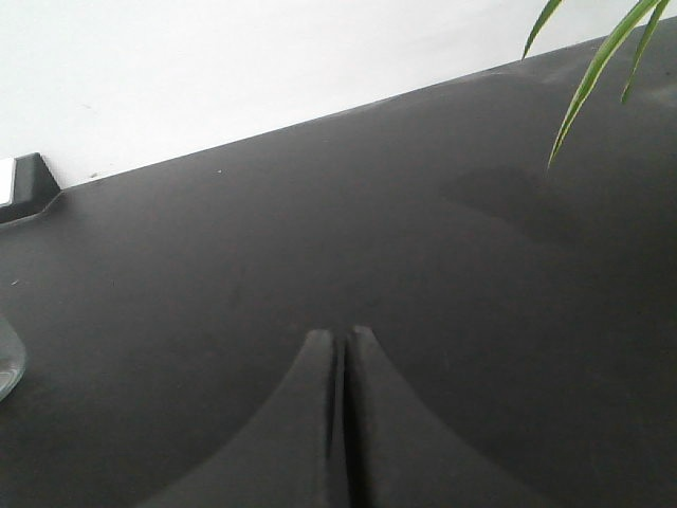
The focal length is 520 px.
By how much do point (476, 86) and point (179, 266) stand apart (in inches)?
20.46

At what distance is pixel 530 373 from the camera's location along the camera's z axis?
306mm

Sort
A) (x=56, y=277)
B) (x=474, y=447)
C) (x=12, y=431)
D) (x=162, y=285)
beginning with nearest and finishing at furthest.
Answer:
(x=474, y=447) → (x=12, y=431) → (x=162, y=285) → (x=56, y=277)

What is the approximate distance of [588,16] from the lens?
33.07 inches

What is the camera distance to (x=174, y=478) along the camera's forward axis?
30.3 centimetres

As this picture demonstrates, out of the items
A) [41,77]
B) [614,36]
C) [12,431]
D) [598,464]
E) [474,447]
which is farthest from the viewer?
[41,77]

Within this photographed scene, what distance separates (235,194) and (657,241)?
45.6 cm

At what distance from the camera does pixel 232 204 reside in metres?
0.627

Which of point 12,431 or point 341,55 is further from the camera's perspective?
point 341,55

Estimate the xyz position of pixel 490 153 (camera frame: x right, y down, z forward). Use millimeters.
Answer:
(164, -92, 576)

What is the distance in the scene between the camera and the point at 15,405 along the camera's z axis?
39.4cm

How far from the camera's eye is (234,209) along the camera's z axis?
616mm

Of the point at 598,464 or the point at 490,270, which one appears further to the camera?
the point at 490,270

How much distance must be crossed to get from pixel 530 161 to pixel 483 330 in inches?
10.13

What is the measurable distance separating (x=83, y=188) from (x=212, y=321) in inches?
20.48

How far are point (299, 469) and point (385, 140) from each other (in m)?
0.644

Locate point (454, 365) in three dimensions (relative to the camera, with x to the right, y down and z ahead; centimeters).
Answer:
(7.0, 7.9, 32.4)

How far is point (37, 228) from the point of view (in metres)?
0.723

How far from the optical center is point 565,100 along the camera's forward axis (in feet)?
2.164

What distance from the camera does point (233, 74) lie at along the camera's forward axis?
80.4cm

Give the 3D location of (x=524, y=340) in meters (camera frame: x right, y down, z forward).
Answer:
(0.114, 0.064, 0.328)

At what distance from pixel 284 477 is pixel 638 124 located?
0.598m

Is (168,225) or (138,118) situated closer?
(168,225)
